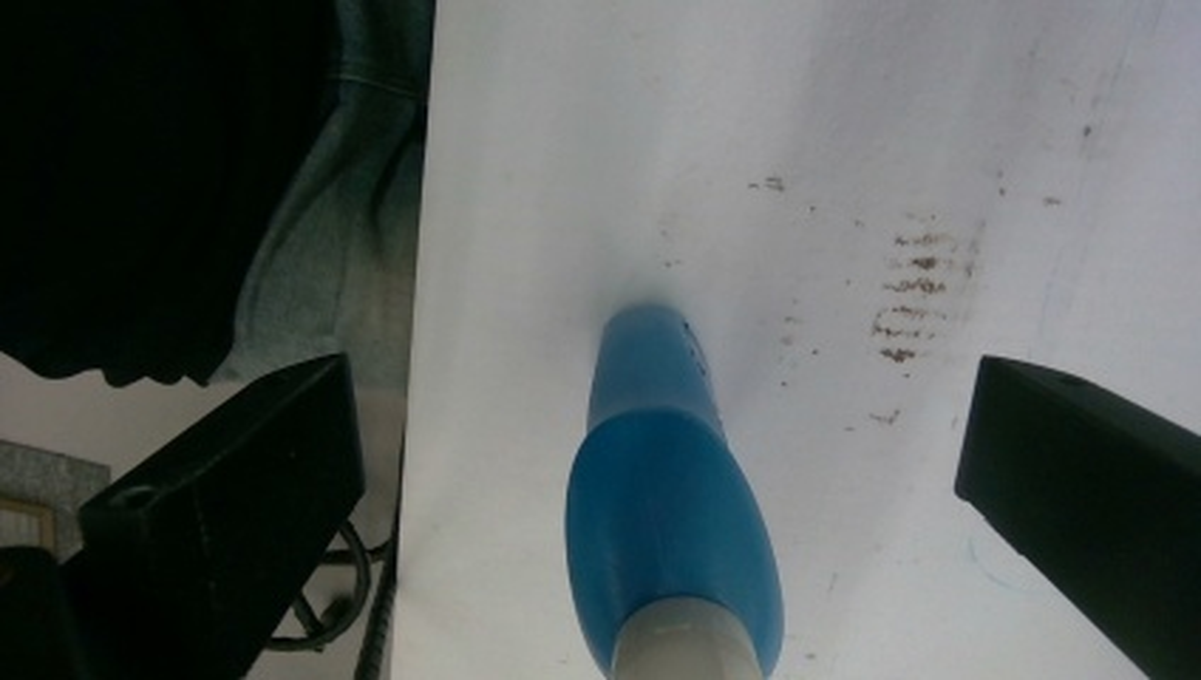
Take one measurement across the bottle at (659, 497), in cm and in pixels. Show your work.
Real size: about 4.5 cm
Endpoints: (566, 513), (745, 483)
Size in the image = sqrt((745 - 566)^2 + (513 - 483)^2) = 181 px
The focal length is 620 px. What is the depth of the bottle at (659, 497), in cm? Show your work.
Distance = focal length * real size / size in the image = 620 * 4.5 / 181 = 15.4 cm
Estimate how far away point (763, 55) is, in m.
0.27
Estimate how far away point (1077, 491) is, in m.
0.07
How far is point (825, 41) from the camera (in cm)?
26.7
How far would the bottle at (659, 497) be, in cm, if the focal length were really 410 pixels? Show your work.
Distance = focal length * real size / size in the image = 410 * 4.5 / 181 = 10.2 cm
